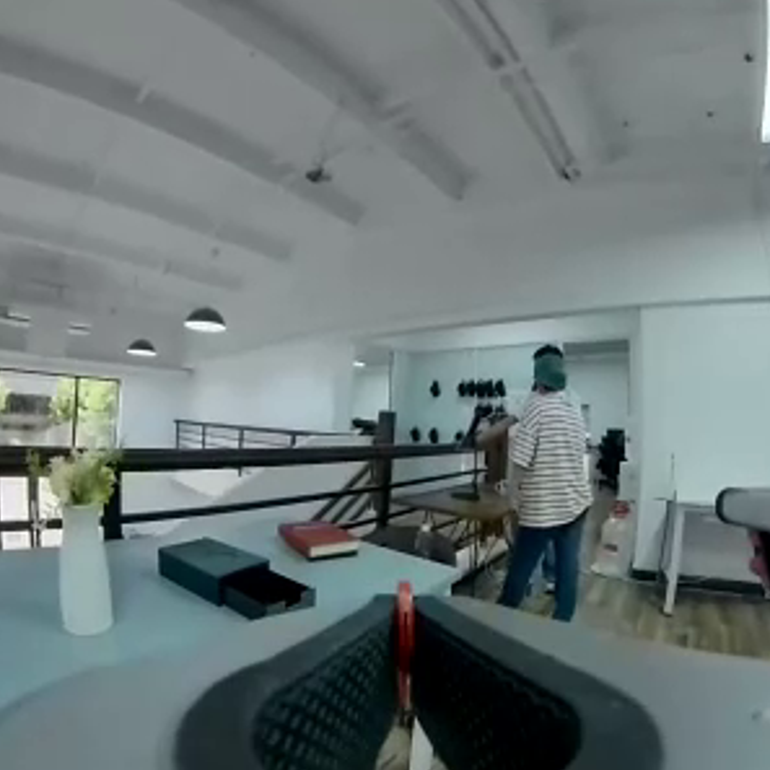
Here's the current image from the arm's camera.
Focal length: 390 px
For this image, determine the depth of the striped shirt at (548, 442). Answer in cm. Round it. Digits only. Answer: 195
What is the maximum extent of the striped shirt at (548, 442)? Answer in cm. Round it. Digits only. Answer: 70
